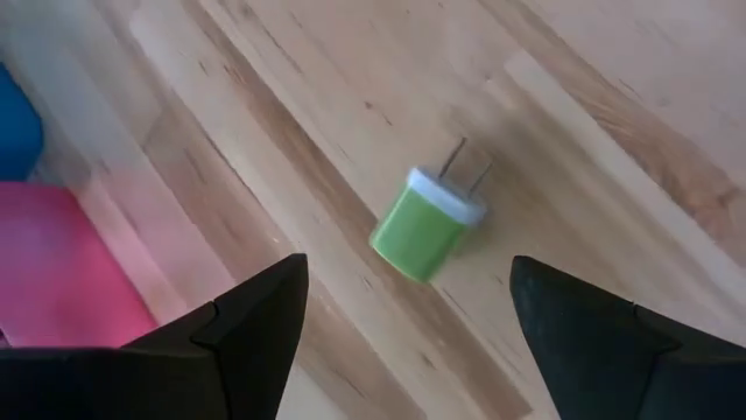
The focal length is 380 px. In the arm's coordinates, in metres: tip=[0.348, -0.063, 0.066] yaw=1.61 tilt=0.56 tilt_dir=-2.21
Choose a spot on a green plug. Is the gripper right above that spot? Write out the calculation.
Green plug: at (428, 225)
Going straight down, the gripper lands at: (437, 266)
Gap right in the image ≈ -0.002 m
Gap up in the image ≈ 0.014 m
Image right, in the arm's axes = (cos(yaw), sin(yaw)) = (cos(1.61), sin(1.61)) = (-0.039, 0.999)
Image up, in the arm's axes = (-sin(yaw), cos(yaw)) = (-0.999, -0.039)
Move = gap right × image right + gap up × image up = -0.002 × (-0.039, 0.999) + 0.014 × (-0.999, -0.039) = (-0.014, -0.003) m
New position = tip + move = (0.348, -0.063) + (-0.014, -0.003) = (0.334, -0.066) m
Length of the move = √((-0.014)² + (-0.003)²) = 0.014 m
Lined up (within 0.02 m)? 0.014 < 0.02, so yes
